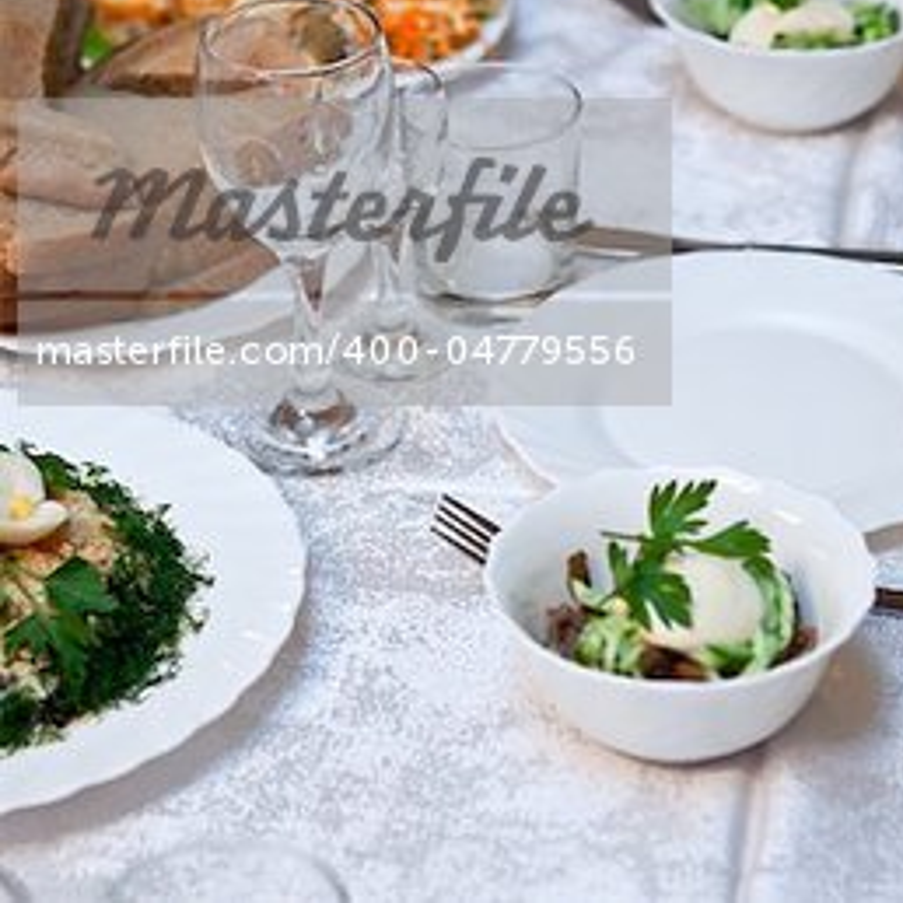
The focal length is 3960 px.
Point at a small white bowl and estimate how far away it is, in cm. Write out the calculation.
Location: (677, 701)
Endpoints: (498, 610), (866, 610)
Span in the image = 866 − 498 = 368 px
True span ≈ 11.7 cm
Depth = focal length × true span ÷ span in the image = 3960 × 11.7 ÷ 368 = 125.9 cm
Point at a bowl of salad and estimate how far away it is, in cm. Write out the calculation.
Location: (680, 607)
Endpoints: (495, 607), (869, 603)
Span in the image = √((869 − 495)² + (607 − 603)²) = 374 px
True span ≈ 11.8 cm
Depth = focal length × true span ÷ span in the image = 3960 × 11.8 ÷ 374 = 124.9 cm
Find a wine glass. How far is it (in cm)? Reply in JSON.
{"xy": [299, 183], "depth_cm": 134.1}
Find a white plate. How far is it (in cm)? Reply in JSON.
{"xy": [799, 386], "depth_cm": 144.1}
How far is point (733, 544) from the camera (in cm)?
124.8
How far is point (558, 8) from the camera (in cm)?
173.8
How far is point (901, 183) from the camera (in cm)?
159.0
